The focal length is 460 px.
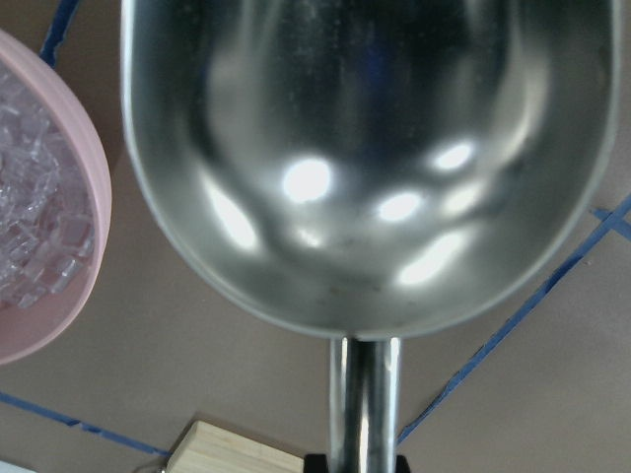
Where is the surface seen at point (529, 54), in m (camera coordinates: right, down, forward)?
(0.056, -0.047, 0.119)

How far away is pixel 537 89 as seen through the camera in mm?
120

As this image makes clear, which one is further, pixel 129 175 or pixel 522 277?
pixel 129 175

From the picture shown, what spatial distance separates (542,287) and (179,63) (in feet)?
1.14

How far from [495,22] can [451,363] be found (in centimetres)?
33.9

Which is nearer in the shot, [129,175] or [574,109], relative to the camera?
[574,109]

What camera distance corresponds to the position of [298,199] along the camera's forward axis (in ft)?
0.41

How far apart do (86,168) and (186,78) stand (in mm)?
111

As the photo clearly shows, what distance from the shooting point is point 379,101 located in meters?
0.12

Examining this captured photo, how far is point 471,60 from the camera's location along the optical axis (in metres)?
0.12

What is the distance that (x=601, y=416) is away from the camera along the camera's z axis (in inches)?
17.59

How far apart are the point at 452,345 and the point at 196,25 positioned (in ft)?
1.14

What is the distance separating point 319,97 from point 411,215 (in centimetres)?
4.1

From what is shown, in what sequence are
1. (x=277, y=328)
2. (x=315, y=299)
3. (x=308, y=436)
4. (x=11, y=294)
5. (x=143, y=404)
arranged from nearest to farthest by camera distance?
(x=315, y=299) < (x=11, y=294) < (x=277, y=328) < (x=143, y=404) < (x=308, y=436)

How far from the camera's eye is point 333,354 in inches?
4.50

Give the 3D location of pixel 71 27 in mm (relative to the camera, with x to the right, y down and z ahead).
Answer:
(-146, -124, 270)

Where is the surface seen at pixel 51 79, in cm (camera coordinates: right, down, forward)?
(-12.3, -7.2, 21.1)

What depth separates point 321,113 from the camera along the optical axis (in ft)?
0.41

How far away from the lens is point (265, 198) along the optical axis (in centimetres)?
12.5

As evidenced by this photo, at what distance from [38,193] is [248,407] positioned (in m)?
0.26

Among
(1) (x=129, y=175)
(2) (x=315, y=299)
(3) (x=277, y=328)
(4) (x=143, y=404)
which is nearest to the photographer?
(2) (x=315, y=299)

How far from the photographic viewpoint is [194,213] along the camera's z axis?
12.1 centimetres

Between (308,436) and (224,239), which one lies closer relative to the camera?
(224,239)
